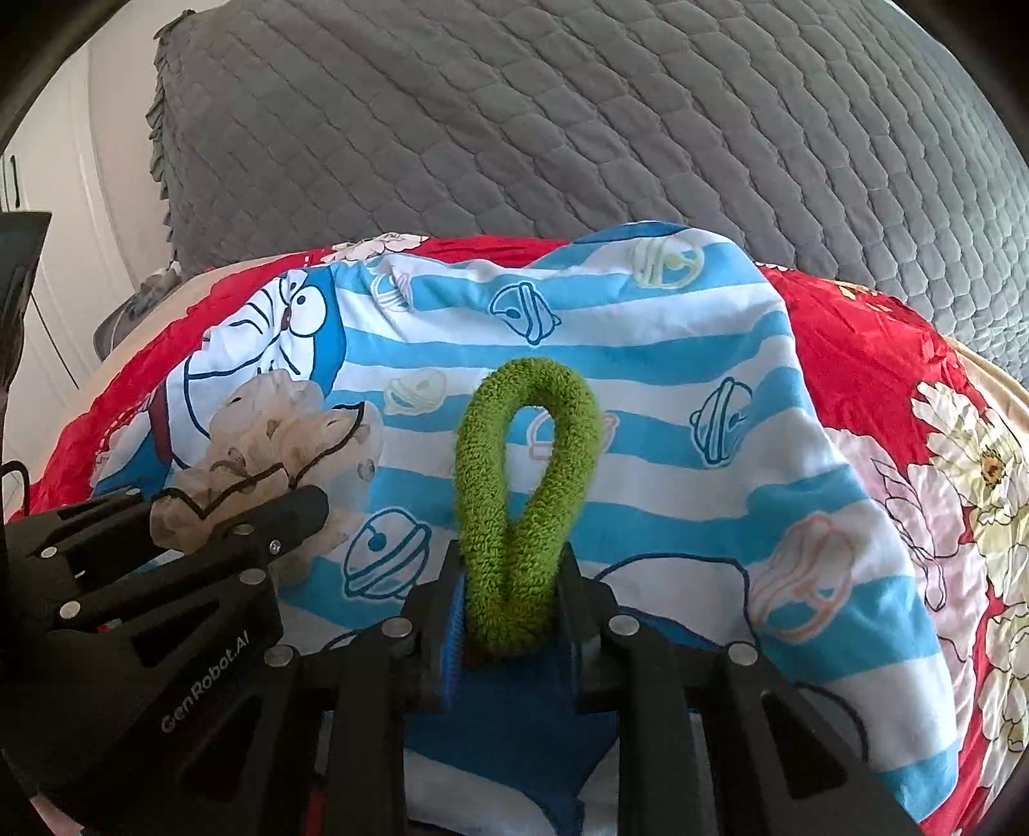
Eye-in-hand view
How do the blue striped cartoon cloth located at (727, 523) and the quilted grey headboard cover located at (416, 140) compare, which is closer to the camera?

blue striped cartoon cloth

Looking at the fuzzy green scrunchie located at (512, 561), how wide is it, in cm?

3.6

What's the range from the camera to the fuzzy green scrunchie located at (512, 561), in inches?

4.0

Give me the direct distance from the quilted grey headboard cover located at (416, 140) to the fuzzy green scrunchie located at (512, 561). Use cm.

45.1

